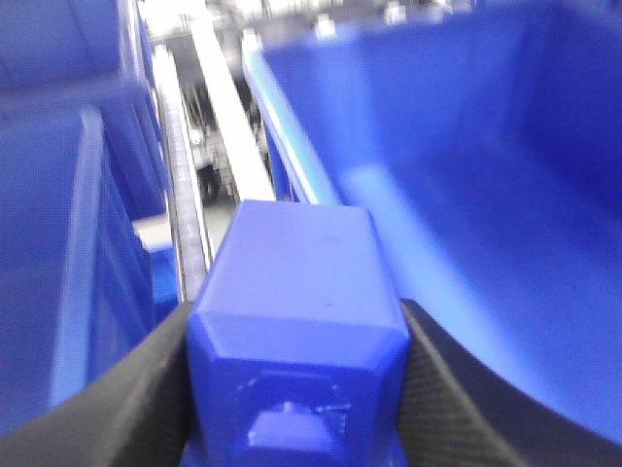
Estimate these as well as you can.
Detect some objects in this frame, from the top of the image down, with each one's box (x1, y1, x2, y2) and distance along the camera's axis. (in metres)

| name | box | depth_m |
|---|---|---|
| blue plastic bin | [245, 2, 622, 443] | 0.597 |
| blue plastic bin | [0, 110, 154, 433] | 0.282 |

